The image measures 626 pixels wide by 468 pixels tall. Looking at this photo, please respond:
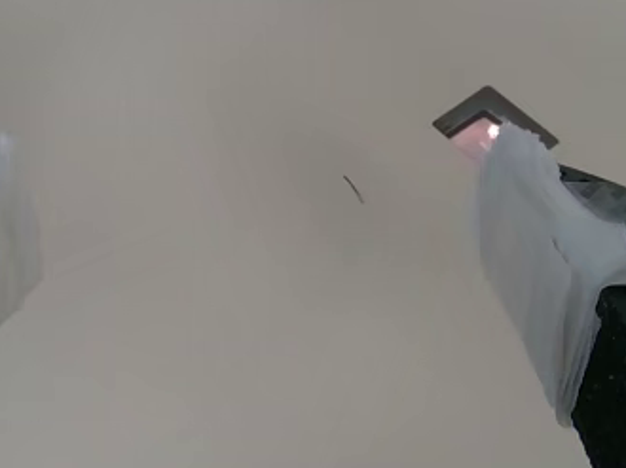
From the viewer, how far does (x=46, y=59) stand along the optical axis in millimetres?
519

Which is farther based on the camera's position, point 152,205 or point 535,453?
point 152,205

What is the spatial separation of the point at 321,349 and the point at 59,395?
0.140m

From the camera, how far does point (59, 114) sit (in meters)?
0.493

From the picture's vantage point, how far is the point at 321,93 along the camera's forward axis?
0.488 meters

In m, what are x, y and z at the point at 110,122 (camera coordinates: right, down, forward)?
(-0.133, -0.074, 0.486)

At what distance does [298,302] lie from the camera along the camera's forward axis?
414mm

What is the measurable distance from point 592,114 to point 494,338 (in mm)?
168

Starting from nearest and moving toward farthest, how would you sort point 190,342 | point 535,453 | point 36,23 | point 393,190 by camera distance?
point 535,453 → point 190,342 → point 393,190 → point 36,23

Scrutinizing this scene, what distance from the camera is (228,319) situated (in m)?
0.411

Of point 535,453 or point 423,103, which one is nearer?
point 535,453

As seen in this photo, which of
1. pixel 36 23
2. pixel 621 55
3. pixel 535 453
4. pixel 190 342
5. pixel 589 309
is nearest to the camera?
pixel 589 309

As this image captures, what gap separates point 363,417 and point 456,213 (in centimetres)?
13.2

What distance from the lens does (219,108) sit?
487mm

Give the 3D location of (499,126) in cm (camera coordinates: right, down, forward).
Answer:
(11.7, -6.8, 46.5)

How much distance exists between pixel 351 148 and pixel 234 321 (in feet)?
0.435

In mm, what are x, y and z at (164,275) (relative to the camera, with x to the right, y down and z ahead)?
(-85, 23, 427)

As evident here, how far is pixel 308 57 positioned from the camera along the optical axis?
50.5 centimetres

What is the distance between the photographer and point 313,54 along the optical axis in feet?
1.662

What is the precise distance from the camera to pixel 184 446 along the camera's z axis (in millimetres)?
378

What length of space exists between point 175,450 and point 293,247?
5.02 inches

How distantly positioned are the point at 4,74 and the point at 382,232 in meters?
0.291

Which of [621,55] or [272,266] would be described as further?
[621,55]
